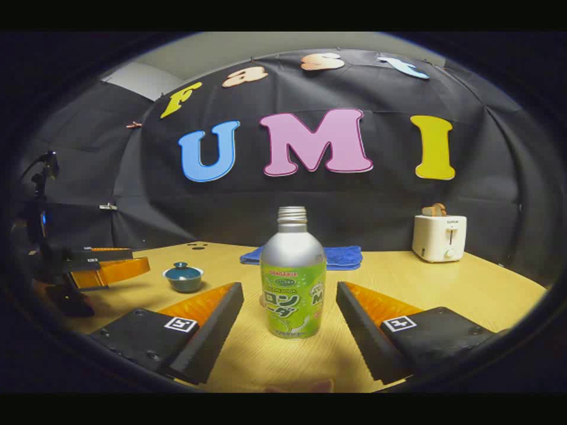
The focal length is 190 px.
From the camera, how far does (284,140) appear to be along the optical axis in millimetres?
584

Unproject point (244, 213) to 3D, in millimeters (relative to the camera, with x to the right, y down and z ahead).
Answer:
(-142, 6, 681)

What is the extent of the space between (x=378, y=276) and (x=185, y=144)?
83.9cm

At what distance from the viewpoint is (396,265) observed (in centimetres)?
42.6

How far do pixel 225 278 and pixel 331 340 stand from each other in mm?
313

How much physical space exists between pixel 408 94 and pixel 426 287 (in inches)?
27.29

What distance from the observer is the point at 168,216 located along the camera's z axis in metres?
0.75

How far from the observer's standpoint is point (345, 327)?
21.0cm

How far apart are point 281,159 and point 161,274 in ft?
1.78

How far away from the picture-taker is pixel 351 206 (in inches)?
22.47

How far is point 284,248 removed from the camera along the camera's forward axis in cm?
18.5

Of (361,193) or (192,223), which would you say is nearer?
(361,193)

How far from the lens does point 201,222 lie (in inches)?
28.87

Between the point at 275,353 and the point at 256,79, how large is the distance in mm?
881

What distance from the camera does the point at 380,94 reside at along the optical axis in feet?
1.52

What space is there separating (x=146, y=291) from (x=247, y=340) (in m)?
0.28

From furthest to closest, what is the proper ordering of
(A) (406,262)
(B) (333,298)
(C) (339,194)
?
1. (C) (339,194)
2. (A) (406,262)
3. (B) (333,298)

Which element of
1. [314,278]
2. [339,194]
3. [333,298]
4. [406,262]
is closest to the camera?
[314,278]

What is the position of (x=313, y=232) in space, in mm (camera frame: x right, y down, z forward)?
(102, 78, 624)

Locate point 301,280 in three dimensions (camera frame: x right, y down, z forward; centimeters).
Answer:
(1.8, 7.8, 17.9)

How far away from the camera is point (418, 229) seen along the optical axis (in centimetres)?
46.6

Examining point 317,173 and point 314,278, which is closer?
point 314,278

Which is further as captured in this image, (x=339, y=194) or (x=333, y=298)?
(x=339, y=194)
